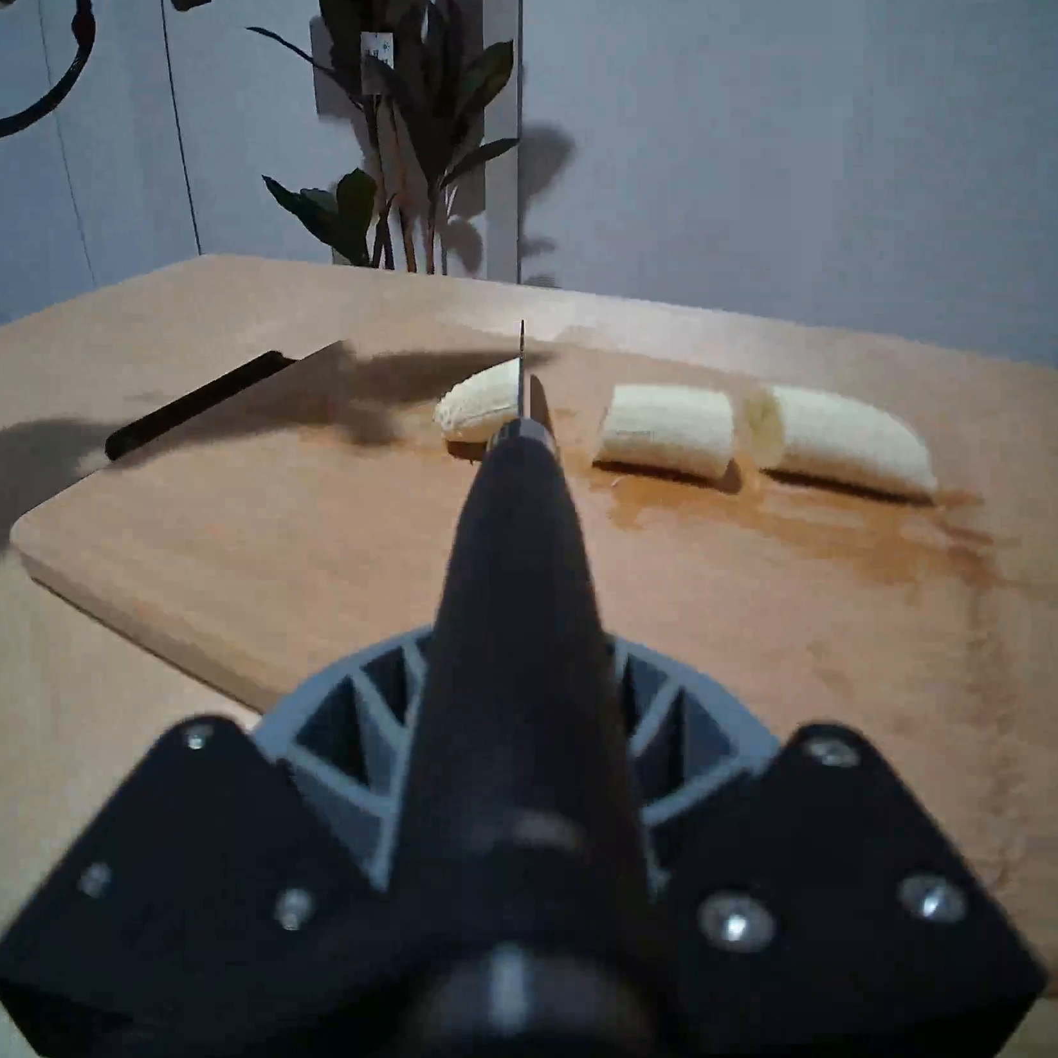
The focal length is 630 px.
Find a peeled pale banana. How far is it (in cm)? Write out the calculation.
Location: (806, 430)
Endpoints: (834, 481), (850, 399)
Apparent size = √((850 − 834)² + (481 − 399)²) = 84 px
Physical size ≈ 3.1 cm
Depth = focal length × physical size ÷ apparent size = 630 × 3.1 ÷ 84 = 23.2 cm
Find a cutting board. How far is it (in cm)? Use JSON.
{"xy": [977, 629], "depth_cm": 16.9}
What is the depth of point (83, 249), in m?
2.278
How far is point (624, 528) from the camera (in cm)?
21.4
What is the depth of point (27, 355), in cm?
41.6
